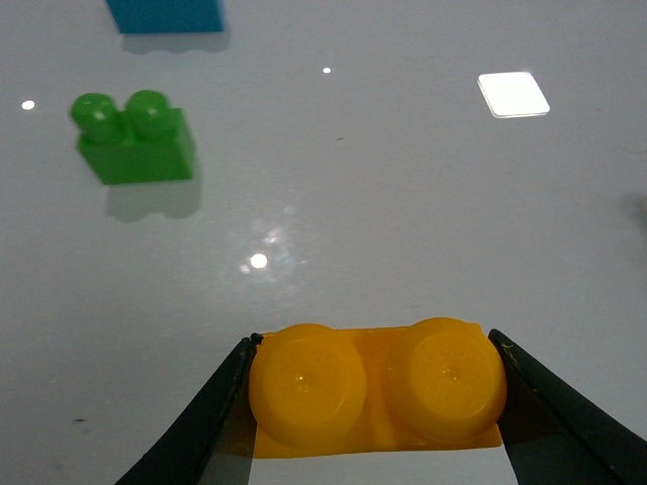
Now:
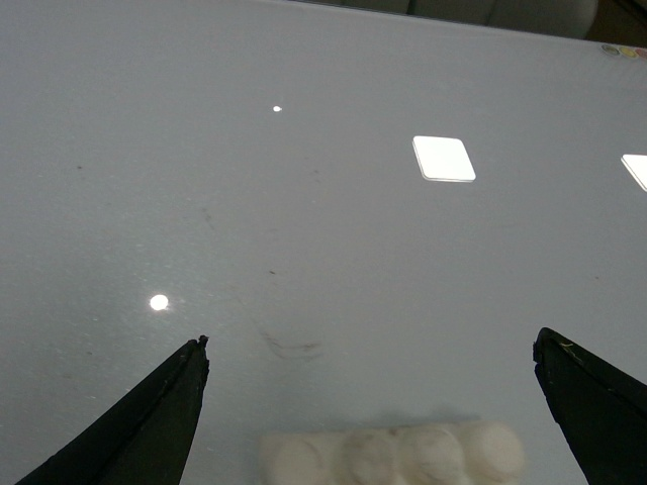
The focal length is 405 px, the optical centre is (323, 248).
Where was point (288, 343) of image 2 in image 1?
[633, 155]
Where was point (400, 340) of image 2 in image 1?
out of view
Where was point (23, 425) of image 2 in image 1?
[495, 207]
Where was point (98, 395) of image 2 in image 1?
[529, 190]
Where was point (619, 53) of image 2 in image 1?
out of view
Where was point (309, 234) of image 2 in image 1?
[608, 88]
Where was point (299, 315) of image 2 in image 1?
[631, 138]
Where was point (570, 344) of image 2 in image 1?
on the gripper
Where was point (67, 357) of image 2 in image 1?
[495, 171]
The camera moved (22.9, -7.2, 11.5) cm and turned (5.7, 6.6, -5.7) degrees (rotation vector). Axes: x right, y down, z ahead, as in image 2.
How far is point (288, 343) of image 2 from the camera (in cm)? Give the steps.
In image 1: (633, 155)
Lens distortion: small
With the camera's turn undone = (633, 155) rotated by (-5.7, -6.6, 5.7) degrees = (566, 228)
Parallax in x = 566 − 288 = 278 px
Pixels from centre = 566 − 323 = 243 px
Depth = (focal length × move right − pixels from centre × move ahead) ÷ parallax = (405 × 22.9 − 243 × 11.5) ÷ 278 = (9274.5 − 2794.5) ÷ 278 = 6480 ÷ 278 = 23.3 cm
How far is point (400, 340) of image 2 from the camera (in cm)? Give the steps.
In image 1: out of view, so can't triangulate
Depth ≈ 24.3 cm
